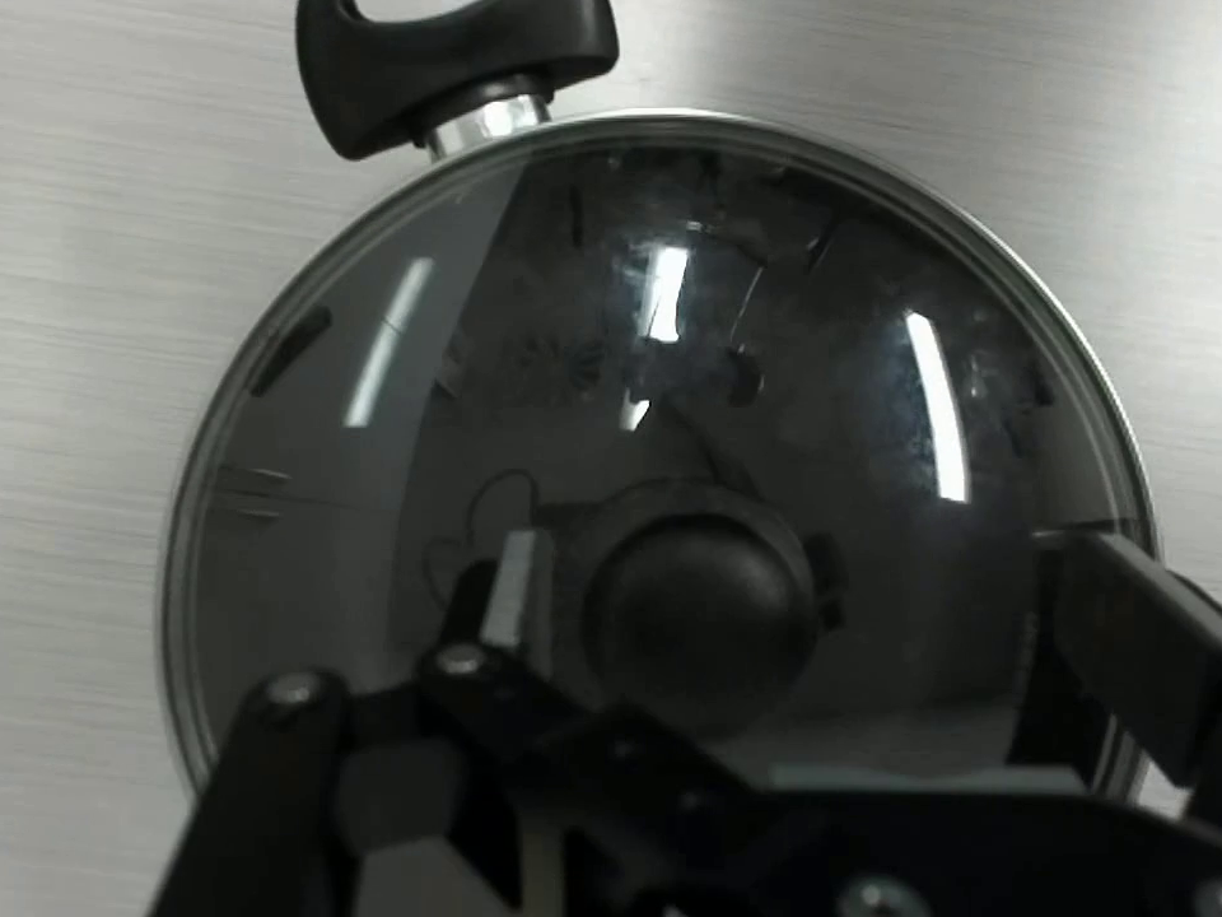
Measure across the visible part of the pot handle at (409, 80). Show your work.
Actual span: about 7.6 cm
Edge pixels: (302, 80), (589, 80)
Apparent span = 589 - 302 = 287 px
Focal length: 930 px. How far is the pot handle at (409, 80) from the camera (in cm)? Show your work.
Distance from the camera = focal length * actual span / apparent span = 930 * 7.6 / 287 = 24.6 cm
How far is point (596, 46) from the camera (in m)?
0.250
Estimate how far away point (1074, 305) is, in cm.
35.6
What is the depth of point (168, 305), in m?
0.345
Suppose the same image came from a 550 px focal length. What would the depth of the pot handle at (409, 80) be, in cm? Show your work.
Distance from the camera = focal length * actual span / apparent span = 550 * 7.6 / 287 = 14.6 cm
